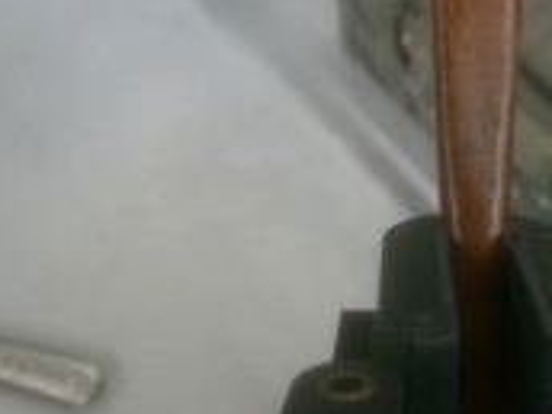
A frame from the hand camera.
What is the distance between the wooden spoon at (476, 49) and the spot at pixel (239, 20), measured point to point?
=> Roughly 17.1 centimetres
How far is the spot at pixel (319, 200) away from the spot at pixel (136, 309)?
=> Roughly 6.4 centimetres
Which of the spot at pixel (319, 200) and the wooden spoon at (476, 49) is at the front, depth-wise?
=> The wooden spoon at (476, 49)
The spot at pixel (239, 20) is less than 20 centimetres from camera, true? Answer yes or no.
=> No
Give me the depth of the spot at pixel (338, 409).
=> Roughly 6.5 centimetres
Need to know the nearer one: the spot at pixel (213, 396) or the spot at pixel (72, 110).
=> The spot at pixel (213, 396)
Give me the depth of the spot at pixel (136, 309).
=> Roughly 22.0 centimetres
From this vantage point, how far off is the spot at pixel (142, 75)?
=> Roughly 24.4 centimetres
